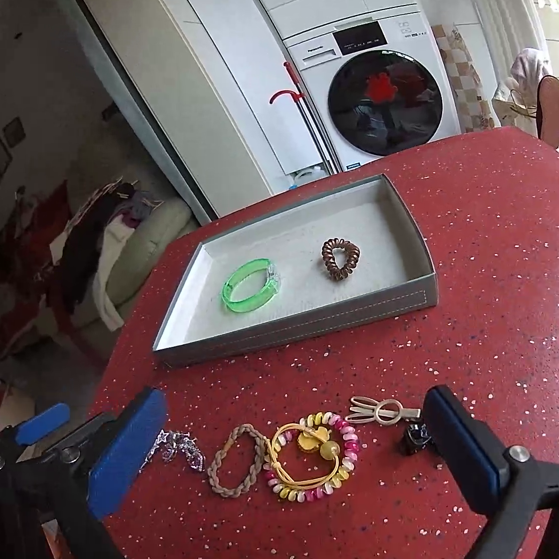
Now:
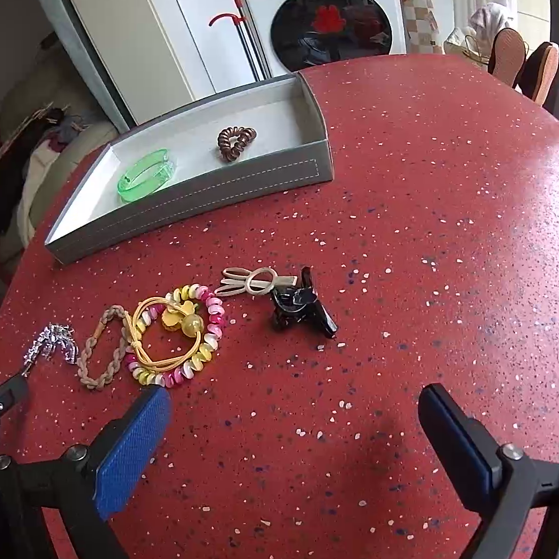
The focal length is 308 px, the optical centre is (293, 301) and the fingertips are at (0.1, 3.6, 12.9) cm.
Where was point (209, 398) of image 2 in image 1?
[346, 509]
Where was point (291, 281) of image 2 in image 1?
[416, 414]
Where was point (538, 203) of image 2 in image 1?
out of view
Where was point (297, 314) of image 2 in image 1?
[424, 444]
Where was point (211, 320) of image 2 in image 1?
[347, 446]
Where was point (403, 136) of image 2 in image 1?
[489, 246]
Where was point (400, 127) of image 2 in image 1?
[485, 235]
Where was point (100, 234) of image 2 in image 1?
[215, 349]
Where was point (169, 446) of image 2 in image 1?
[309, 546]
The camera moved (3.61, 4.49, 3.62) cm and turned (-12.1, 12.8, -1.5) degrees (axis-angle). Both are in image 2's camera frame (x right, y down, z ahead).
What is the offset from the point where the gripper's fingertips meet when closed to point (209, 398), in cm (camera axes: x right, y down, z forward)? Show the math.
In image 1: (346, 509)
Lens distortion: too large to triangulate
Depth ≈ 15.2 cm
Right of the camera ≈ -4.4 cm
Down from the camera ≈ 5.1 cm
Offset = (right, down, depth) − fingertips = (-4.4, 5.1, 15.2) − (0.1, 3.6, 12.9) = (-4.5, 1.5, 2.3) cm
Between the fingers? no
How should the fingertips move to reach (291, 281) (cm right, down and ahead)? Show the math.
In image 1: (416, 414)
Lens distortion: too large to triangulate
Depth ≈ 16.7 cm
Right of the camera = (x − centre x) × depth / focal length = (291 − 293) × 16.7 / 308 = -0.1 cm
Down from the camera = (y − centre y) × depth / focal length = (281 − 301) × 16.7 / 308 = -1.1 cm
Offset = (right, down, depth) − fingertips = (-0.1, -1.1, 16.7) − (0.1, 3.6, 12.9) = (-0.2, -4.7, 3.8) cm
Between the fingers? no
